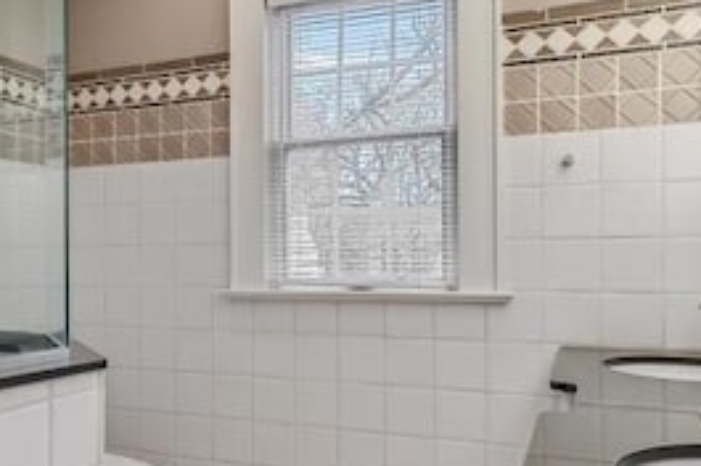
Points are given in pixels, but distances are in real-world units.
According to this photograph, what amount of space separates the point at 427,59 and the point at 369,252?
0.65 meters

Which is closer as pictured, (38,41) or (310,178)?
(38,41)

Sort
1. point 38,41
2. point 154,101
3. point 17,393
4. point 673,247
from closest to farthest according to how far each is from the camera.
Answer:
point 17,393, point 38,41, point 673,247, point 154,101

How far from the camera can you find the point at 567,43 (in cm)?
245

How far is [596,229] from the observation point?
242 centimetres

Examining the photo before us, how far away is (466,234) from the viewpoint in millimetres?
2500

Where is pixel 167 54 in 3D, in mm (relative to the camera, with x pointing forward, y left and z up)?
(2835, 702, 673)

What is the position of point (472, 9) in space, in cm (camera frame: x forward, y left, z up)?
(251, -35, 69)

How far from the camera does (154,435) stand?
277cm

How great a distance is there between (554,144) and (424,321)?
2.17ft

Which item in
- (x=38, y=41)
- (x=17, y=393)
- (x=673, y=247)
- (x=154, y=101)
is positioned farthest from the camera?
(x=154, y=101)

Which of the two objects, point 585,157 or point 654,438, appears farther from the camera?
point 585,157

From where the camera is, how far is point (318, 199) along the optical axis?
8.72 ft

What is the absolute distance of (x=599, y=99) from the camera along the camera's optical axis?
2432mm

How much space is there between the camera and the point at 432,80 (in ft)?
8.47

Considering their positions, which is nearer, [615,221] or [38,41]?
[38,41]

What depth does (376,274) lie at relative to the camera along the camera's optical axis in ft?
8.51

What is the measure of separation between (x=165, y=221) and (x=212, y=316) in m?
0.41

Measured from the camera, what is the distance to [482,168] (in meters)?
2.49

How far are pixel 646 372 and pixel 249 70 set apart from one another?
156cm

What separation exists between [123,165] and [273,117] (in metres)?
0.64

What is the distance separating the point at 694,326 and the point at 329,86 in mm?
1319

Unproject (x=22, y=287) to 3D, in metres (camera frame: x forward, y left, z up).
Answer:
(1.52, 0.70, -0.11)
